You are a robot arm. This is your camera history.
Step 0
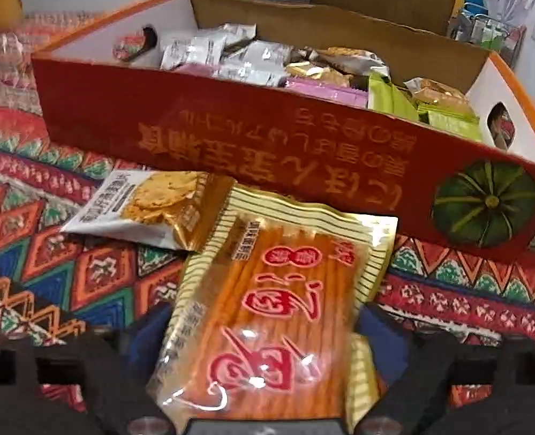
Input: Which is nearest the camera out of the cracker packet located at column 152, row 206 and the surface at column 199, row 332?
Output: the surface at column 199, row 332
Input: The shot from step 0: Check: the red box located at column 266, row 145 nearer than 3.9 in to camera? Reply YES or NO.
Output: NO
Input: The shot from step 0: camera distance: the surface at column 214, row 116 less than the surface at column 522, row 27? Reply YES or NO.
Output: YES
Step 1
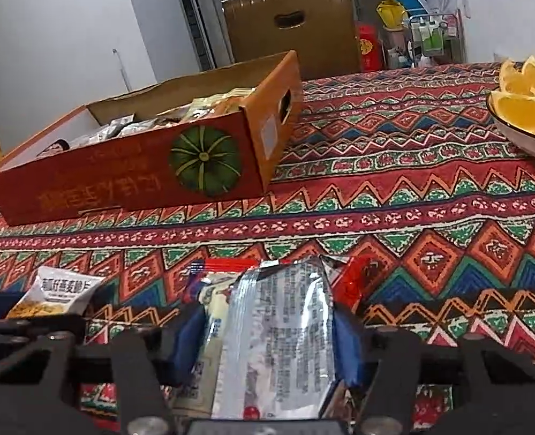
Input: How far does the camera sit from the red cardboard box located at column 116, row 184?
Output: roughly 12.8 in
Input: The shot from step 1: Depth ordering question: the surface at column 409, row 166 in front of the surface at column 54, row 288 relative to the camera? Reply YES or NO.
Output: NO
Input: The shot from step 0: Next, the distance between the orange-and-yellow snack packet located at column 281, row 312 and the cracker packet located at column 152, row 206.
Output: roughly 3.6 in
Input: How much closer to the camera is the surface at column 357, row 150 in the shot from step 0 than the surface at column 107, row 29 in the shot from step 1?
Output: 93.4 in
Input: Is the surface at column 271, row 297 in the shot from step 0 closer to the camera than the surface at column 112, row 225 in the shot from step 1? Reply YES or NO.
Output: YES
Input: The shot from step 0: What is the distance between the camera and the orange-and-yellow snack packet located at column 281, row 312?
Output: roughly 5.8 in
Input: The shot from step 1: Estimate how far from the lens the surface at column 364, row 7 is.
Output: roughly 101.0 in
